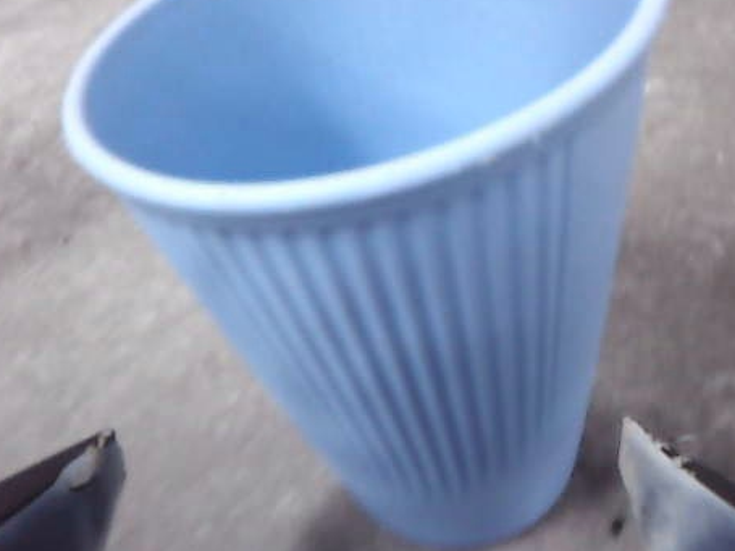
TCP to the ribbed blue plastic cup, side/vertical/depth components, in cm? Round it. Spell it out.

Left by zero centimetres, up by five centimetres and forward by four centimetres.

